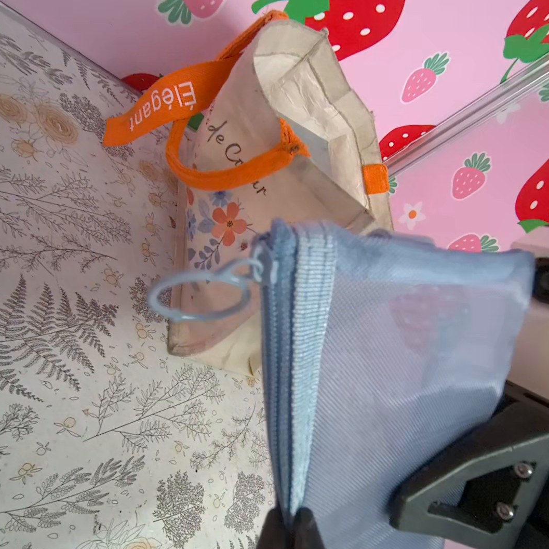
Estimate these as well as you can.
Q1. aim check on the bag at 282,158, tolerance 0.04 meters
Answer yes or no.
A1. no

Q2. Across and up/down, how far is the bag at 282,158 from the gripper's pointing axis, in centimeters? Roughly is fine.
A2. Move 1 centimeter to the left and 7 centimeters up.

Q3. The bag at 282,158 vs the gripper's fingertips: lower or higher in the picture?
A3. The bag at 282,158 is higher in the picture.

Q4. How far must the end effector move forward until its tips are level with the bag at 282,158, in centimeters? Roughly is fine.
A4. About 24 centimeters, forward only.

